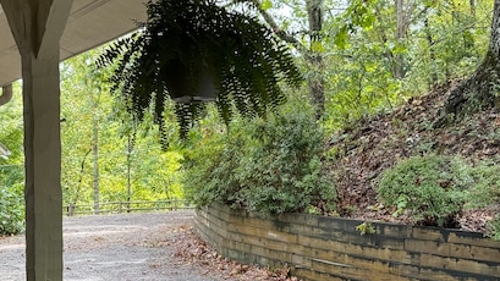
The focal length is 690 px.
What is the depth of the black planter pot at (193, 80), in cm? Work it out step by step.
Endpoints: (164, 81), (214, 81)
True size ≈ 14.7 cm
Apparent size = 214 - 164 = 50 px
Distance from the camera = focal length · true size / apparent size = 690 · 14.7 / 50 = 202.9 cm
